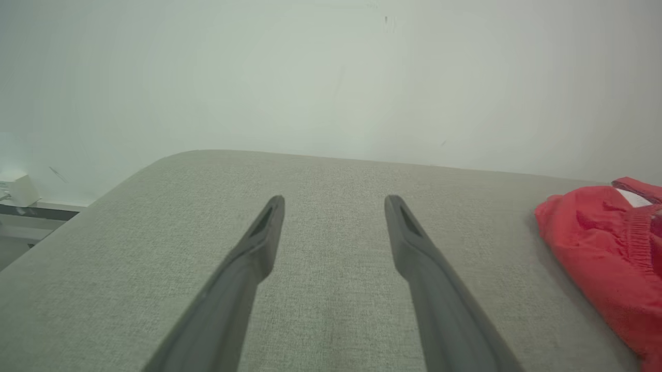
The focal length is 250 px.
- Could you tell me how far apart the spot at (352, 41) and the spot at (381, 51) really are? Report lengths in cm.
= 6.2
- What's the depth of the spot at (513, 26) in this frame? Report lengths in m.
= 0.487
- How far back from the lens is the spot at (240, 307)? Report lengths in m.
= 0.070
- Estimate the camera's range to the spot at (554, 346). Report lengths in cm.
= 18.5
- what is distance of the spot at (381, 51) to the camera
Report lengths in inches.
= 20.1
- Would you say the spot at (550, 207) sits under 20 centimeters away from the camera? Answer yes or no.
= no
